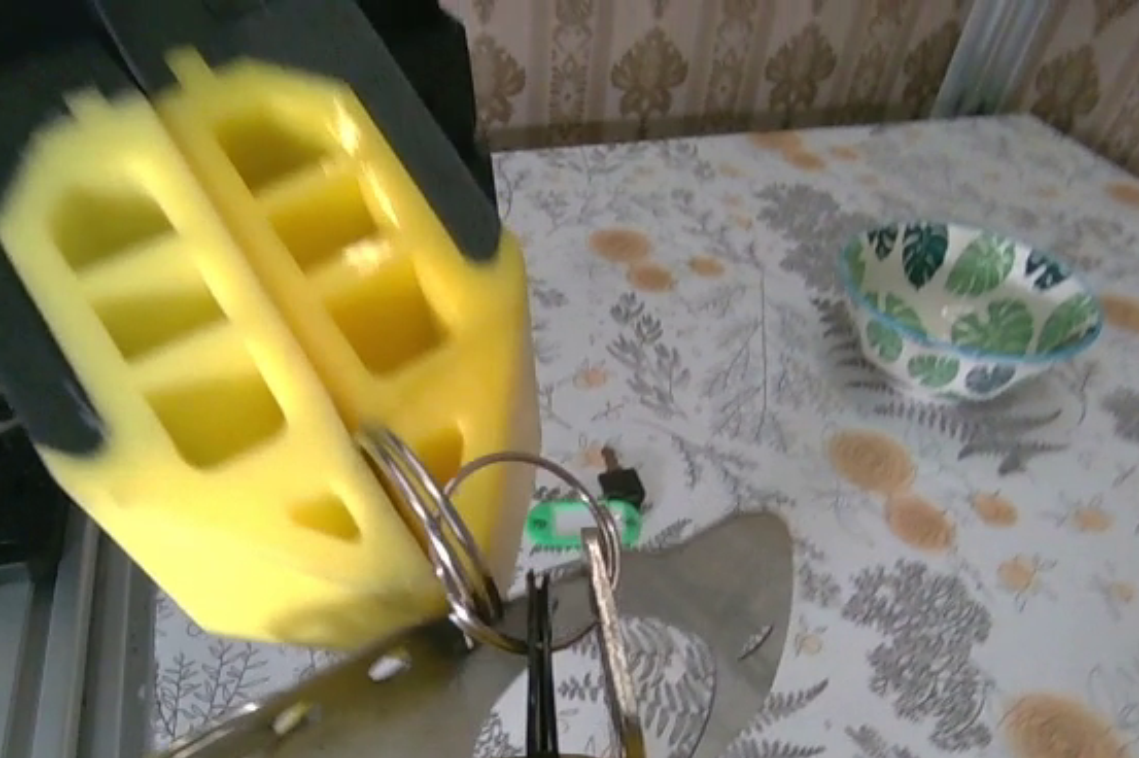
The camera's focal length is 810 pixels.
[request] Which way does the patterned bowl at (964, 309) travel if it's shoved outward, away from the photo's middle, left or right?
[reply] Right
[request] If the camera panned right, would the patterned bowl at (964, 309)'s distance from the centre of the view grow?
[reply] No
